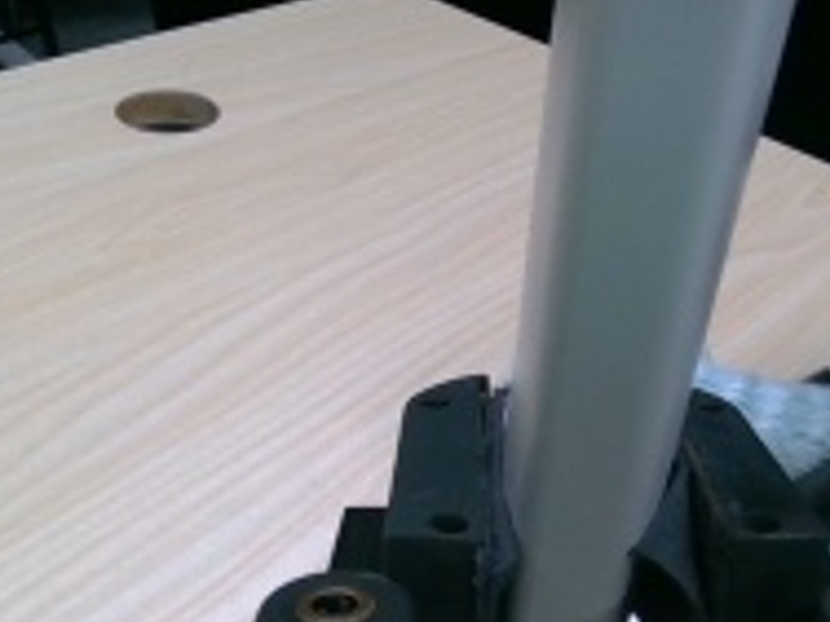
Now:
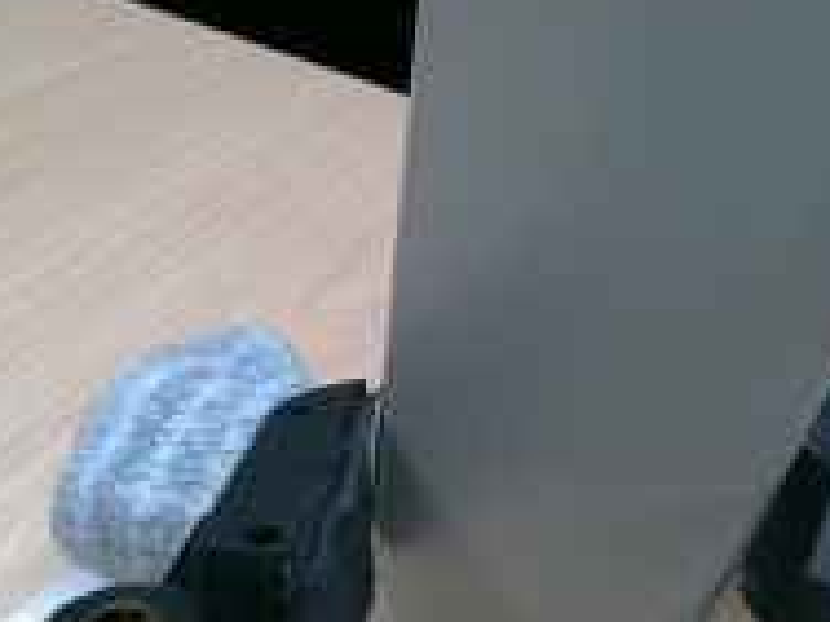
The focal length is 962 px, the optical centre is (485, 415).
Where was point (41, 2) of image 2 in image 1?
[390, 8]
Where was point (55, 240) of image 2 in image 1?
[404, 219]
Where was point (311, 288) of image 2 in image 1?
hidden
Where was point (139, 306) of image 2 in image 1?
[477, 287]
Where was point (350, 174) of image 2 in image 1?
hidden
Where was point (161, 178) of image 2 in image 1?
[496, 173]
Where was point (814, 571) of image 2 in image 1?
on the gripper
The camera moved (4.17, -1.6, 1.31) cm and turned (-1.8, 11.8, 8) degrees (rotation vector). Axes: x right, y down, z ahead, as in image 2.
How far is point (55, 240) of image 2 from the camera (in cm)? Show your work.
Same point in image 1: (404, 219)
Lens distortion: small
Without the rotation = (404, 219) rotated by (1.8, -11.8, -8) degrees = (167, 206)
Shift in x = 167 - 55 = 112 px
Pixels from centre = 167 - 485 = -318 px
Depth = (focal length * move right - pixels from centre * move ahead) / shift = (962 * 4.17 - (-318) * 1.31) / 112 = (4011.54 - (-416.58)) / 112 = 4428.12 / 112 = 39.5 cm
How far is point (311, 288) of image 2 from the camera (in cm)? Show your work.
Same point in image 1: hidden, so can't triangulate
Estimated depth ≈ 38.8 cm
